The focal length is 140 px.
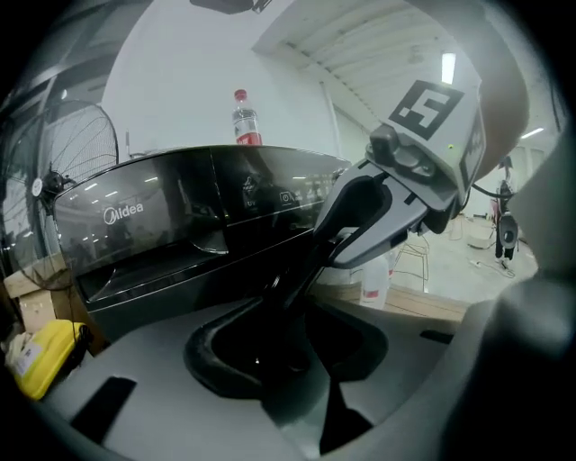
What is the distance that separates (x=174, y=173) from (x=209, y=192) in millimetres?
42

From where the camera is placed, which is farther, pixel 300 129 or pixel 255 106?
pixel 300 129

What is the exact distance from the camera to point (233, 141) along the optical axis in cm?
81.1

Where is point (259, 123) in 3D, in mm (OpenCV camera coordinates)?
(-212, -858, 905)

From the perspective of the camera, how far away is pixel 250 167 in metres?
0.157

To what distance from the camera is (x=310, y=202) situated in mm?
224

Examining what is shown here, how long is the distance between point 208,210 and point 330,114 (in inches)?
85.06

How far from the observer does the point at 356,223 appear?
16.7 cm

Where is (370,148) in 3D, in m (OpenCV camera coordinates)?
(0.090, -0.089, 0.118)

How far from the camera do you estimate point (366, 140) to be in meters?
2.655

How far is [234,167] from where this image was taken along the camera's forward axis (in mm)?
146

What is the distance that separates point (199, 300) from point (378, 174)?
23.7 cm

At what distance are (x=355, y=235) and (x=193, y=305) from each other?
187 millimetres

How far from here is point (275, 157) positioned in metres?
0.178

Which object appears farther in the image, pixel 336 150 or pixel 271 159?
pixel 336 150

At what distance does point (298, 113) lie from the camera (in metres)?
1.131

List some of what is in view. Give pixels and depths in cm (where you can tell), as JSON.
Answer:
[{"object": "red-capped bottle", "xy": [241, 116], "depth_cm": 25.9}, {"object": "fan", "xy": [68, 158]}, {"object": "control panel", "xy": [179, 215], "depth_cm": 11.7}]

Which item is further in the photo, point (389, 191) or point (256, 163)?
point (256, 163)
